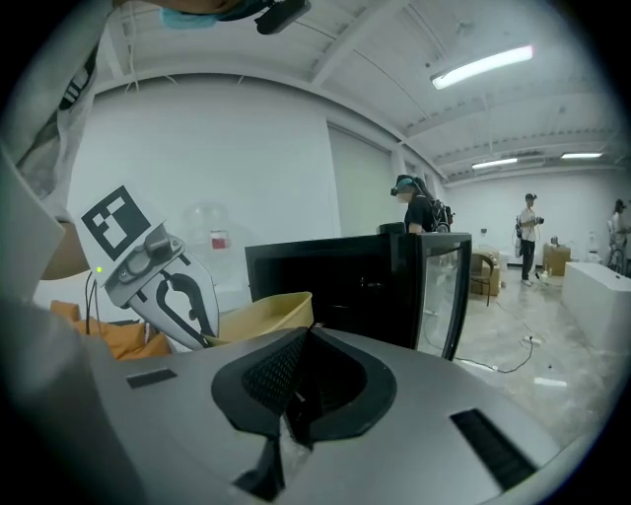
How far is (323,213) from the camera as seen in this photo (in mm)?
1332

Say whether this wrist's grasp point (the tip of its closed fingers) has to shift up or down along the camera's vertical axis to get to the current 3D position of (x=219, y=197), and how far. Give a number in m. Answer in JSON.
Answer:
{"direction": "up", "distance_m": 0.438}

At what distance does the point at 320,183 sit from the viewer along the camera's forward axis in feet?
4.292

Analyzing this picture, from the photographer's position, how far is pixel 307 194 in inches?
48.67

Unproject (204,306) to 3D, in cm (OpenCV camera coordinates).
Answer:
(-13.0, 6.2, 15.1)

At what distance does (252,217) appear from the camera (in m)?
1.014

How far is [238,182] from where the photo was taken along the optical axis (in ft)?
3.105

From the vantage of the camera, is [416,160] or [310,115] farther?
[416,160]

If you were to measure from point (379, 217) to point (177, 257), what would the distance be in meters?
2.228

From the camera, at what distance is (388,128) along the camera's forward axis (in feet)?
5.594

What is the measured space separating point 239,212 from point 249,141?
1.963 feet

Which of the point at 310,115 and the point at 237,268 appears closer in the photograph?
the point at 237,268

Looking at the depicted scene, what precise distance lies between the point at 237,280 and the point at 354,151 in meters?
2.054

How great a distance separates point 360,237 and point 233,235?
3.091ft

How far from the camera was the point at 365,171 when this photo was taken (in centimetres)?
185.1

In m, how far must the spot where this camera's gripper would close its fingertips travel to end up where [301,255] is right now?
0.203

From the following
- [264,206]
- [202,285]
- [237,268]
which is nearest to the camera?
[202,285]

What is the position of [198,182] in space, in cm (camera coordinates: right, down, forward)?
(-77.4, -48.1, 80.8)

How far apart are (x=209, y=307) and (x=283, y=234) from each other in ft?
3.323

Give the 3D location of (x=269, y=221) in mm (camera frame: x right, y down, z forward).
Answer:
(-326, -245, 1080)

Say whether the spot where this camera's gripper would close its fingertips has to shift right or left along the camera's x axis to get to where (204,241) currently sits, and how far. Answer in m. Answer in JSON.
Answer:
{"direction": "left", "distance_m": 0.561}

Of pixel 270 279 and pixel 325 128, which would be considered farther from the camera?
pixel 325 128

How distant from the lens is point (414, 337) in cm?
17.4

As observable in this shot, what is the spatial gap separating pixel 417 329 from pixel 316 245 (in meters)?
0.217

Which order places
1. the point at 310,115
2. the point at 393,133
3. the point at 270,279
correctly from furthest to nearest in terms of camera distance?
the point at 393,133 → the point at 310,115 → the point at 270,279

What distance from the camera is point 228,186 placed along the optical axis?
914mm

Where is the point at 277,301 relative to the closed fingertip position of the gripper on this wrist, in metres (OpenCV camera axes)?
(-0.060, 0.036, 0.165)
